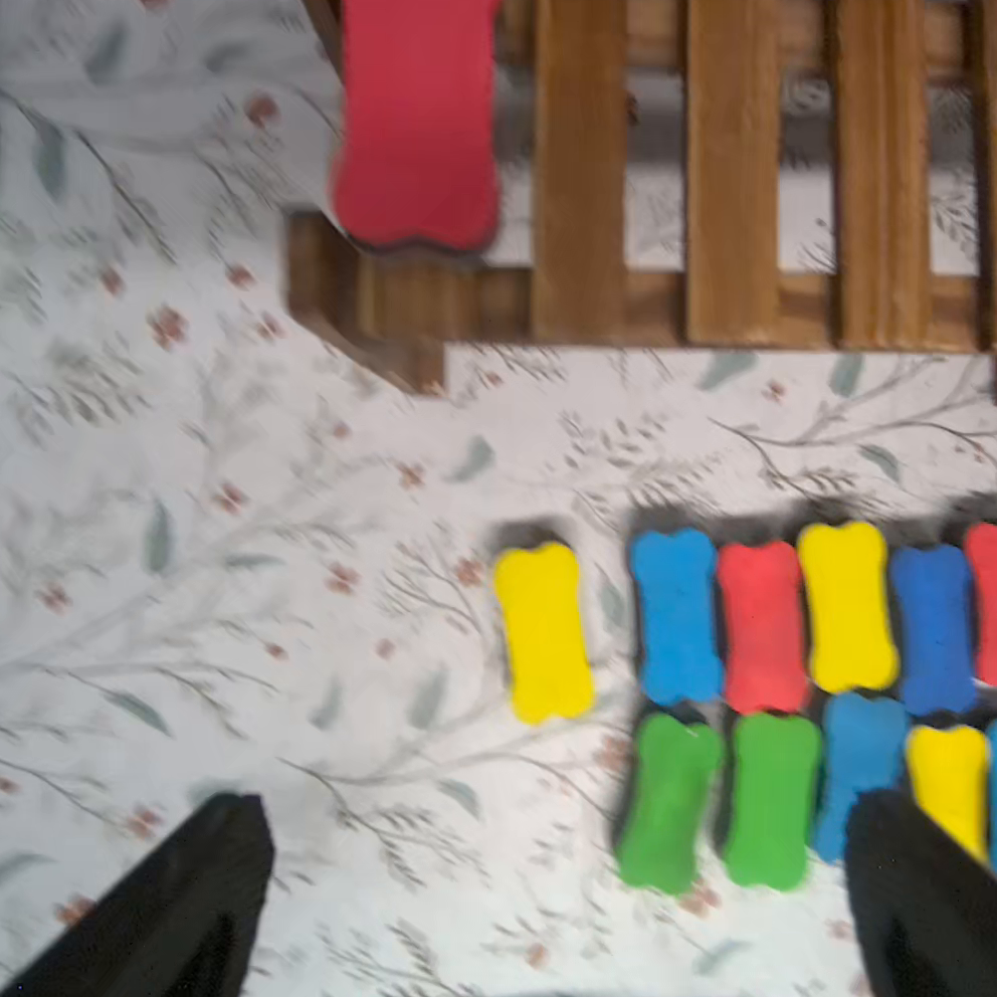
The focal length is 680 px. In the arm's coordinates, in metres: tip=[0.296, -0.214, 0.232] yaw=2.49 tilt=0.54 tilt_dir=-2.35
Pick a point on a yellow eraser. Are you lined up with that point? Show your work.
Yellow eraser: pixel (537, 579)
Going straight down, the gripper lands at: (513, 598)
Error right in the image ~ 0.010 m
Error up in the image ~ 0.008 m
Image right, in the arm's axes = (cos(yaw), sin(yaw)) = (cos(2.49), sin(2.49)) = (-0.795, 0.606)
Image up, in the arm's axes = (-sin(yaw), cos(yaw)) = (-0.606, -0.795)
Move = error right * image right + error up * image up = 0.010 * (-0.795, 0.606) + 0.008 * (-0.606, -0.795) = (-0.013, 0.000) m
Goal = tip + move = (0.296, -0.214) + (-0.013, 0.000) = (0.283, -0.214) m
Distance to move = sqrt((-0.013)**2 + 0.000**2) = 0.013 m
Lined up (within 0.02 m)? 0.013 < 0.02, so yes
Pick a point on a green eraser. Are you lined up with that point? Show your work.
Green eraser: pixel (677, 751)
Going straight down, the gripper lands at: (513, 598)
Error right in the image ~ 0.072 m
Error up in the image ~ -0.063 m
Image right, in the arm's axes = (cos(yaw), sin(yaw)) = (cos(2.49), sin(2.49)) = (-0.795, 0.606)
Image up, in the arm's axes = (-sin(yaw), cos(yaw)) = (-0.606, -0.795)
Move = error right * image right + error up * image up = 0.072 * (-0.795, 0.606) + (-0.063) * (-0.606, -0.795) = (-0.019, 0.094) m
Goal = tip + move = (0.296, -0.214) + (-0.019, 0.094) = (0.277, -0.120) m
Distance to move = sqrt((-0.019)**2 + 0.094**2) = 0.096 m
Lined up (within 0.02 m)? 0.096 >= 0.02, so no
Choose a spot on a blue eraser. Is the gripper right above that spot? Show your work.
Blue eraser: pixel (670, 562)
Going straight down, the gripper lands at: (513, 598)
Error right in the image ~ 0.070 m
Error up in the image ~ 0.014 m
Image right, in the arm's axes = (cos(yaw), sin(yaw)) = (cos(2.49), sin(2.49)) = (-0.795, 0.606)
Image up, in the arm's axes = (-sin(yaw), cos(yaw)) = (-0.606, -0.795)
Move = error right * image right + error up * image up = 0.070 * (-0.795, 0.606) + 0.014 * (-0.606, -0.795) = (-0.064, 0.031) m
Goal = tip + move = (0.296, -0.214) + (-0.064, 0.031) = (0.232, -0.183) m
Distance to move = sqrt((-0.064)**2 + 0.031**2) = 0.071 m
Lined up (within 0.02 m)? 0.071 >= 0.02, so no
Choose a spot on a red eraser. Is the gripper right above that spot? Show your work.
Red eraser: pixel (416, 181)
Going straight down, the gripper lands at: (513, 598)
Error right in the image ~ -0.025 m
Error up in the image ~ 0.108 m
Image right, in the arm's axes = (cos(yaw), sin(yaw)) = (cos(2.49), sin(2.49)) = (-0.795, 0.606)
Image up, in the arm's axes = (-sin(yaw), cos(yaw)) = (-0.606, -0.795)
Move = error right * image right + error up * image up = -0.025 * (-0.795, 0.606) + 0.108 * (-0.606, -0.795) = (-0.046, -0.101) m
Goal = tip + move = (0.296, -0.214) + (-0.046, -0.101) = (0.250, -0.315) m
Distance to move = sqrt((-0.046)**2 + (-0.101)**2) = 0.111 m
Lined up (within 0.02 m)? 0.111 >= 0.02, so no
